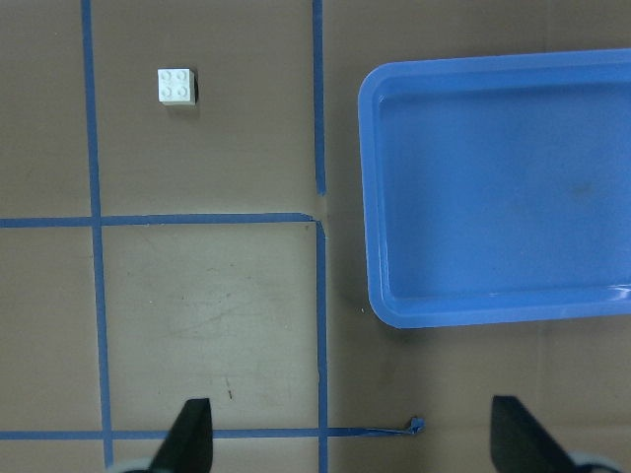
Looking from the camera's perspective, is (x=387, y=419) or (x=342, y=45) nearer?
(x=342, y=45)

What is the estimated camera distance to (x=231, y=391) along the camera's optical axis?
504 millimetres

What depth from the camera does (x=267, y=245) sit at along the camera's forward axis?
0.49 m

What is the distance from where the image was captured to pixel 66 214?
48.9 cm

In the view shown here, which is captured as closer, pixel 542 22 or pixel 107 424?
pixel 542 22

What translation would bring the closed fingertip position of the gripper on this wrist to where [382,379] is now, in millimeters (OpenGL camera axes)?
(58, -98, -343)

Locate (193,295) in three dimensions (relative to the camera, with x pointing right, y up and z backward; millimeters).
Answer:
(-135, -61, -496)

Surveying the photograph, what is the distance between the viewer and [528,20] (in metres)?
0.47

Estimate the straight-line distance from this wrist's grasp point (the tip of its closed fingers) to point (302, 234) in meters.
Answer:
0.34

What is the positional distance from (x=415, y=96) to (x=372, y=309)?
232 millimetres

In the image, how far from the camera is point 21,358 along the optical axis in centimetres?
50.1

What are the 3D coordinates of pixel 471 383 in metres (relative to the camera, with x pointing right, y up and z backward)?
(0.169, -0.160, -0.504)

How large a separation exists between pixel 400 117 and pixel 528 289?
23.1cm

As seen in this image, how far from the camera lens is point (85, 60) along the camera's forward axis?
477 millimetres

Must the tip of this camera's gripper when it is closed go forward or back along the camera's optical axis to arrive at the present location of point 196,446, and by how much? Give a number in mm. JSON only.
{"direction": "back", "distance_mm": 32}

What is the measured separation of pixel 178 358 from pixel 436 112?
1.255ft

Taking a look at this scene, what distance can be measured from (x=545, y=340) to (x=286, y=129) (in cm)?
36.3

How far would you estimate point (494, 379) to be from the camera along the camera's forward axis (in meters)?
0.50

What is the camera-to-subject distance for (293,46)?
476 millimetres

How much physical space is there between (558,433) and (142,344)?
1.547 feet

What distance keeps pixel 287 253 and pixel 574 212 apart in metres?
0.31

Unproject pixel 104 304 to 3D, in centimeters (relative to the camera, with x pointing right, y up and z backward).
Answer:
(-23.2, -7.2, -49.6)

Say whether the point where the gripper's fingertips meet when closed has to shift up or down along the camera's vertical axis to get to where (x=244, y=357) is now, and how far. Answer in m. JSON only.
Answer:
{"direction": "down", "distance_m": 0.073}

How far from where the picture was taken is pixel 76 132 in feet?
1.58
